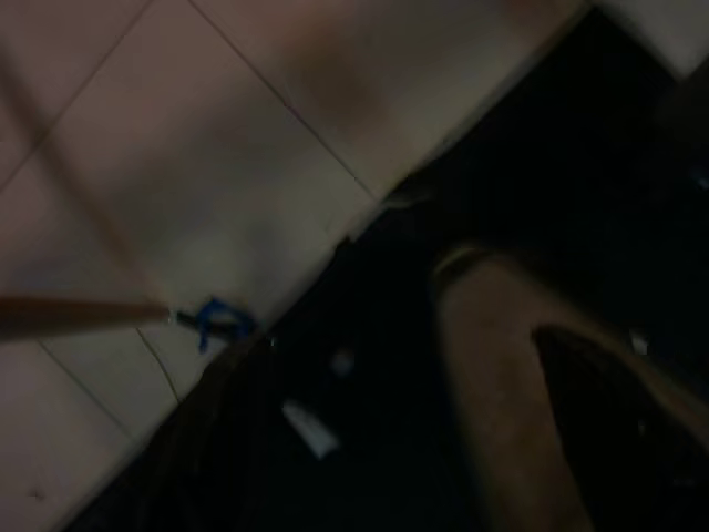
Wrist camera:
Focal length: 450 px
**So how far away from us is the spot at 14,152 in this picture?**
55 cm

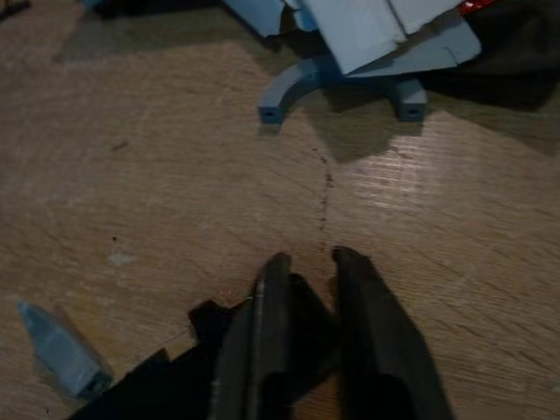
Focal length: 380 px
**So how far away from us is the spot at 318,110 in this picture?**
14 cm

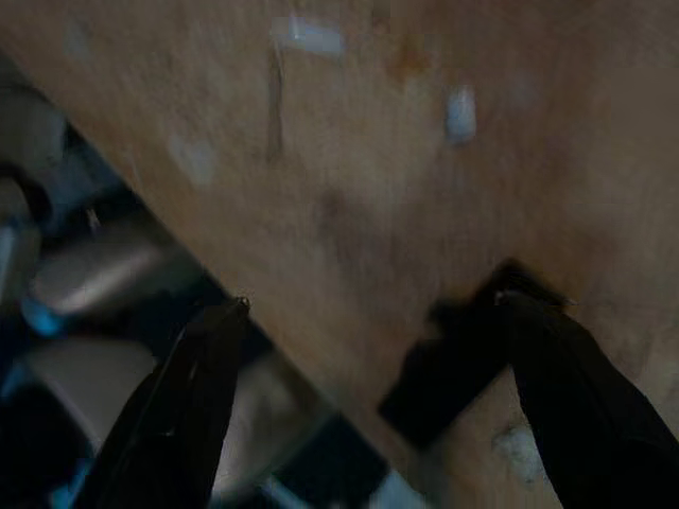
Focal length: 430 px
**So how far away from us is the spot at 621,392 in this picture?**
7 cm

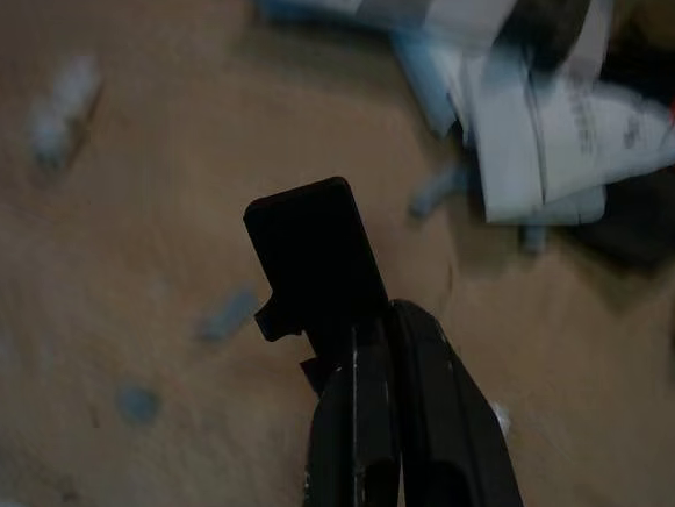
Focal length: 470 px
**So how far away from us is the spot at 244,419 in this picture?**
22 cm

